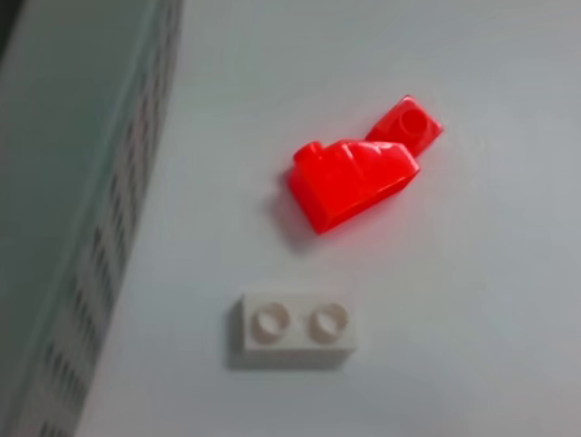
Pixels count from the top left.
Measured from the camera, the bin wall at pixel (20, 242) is 6.0 centimeters away.
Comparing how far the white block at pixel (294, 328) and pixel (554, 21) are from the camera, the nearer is the white block at pixel (294, 328).
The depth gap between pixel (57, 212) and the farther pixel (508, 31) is 20.3 centimeters.
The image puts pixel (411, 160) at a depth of 23.0 centimeters.
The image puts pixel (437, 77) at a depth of 25.5 centimeters.
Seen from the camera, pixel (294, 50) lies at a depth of 24.9 centimeters.
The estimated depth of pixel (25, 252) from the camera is 6.0 centimeters.
